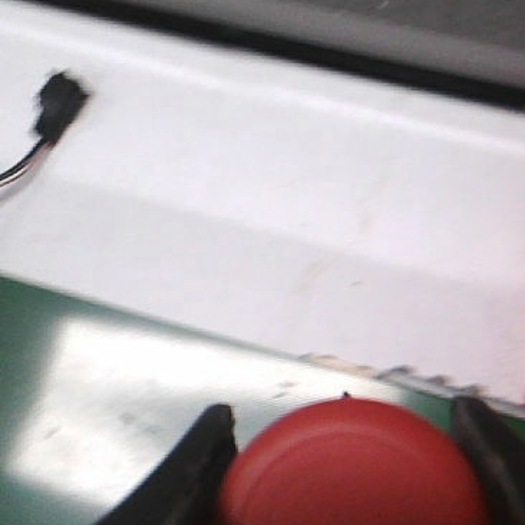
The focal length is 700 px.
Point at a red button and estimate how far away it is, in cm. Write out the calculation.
Pixel: (352, 515)
Opposite edges: (218, 510), (485, 510)
Apparent size = 485 − 218 = 267 px
Real size ≈ 3.3 cm
Depth = focal length × real size / apparent size = 700 × 3.3 / 267 = 8.7 cm
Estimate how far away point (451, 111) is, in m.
0.386
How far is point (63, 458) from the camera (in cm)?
26.2
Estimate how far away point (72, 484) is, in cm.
25.8
